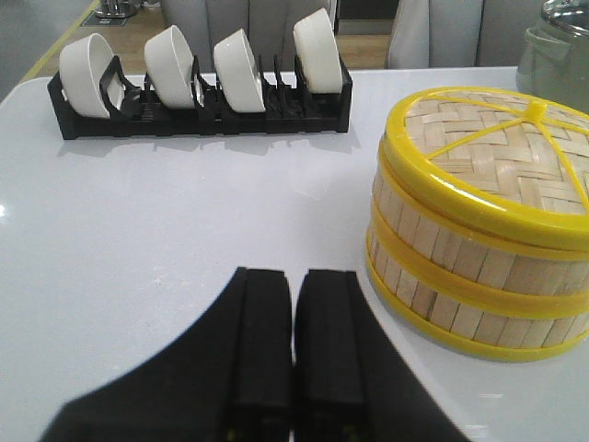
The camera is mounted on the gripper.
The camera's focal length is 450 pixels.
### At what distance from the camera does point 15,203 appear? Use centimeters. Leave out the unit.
51.8

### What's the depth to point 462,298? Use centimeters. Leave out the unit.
35.1

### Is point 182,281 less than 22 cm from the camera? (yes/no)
no

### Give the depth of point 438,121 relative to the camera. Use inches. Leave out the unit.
14.9

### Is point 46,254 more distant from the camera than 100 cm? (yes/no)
no

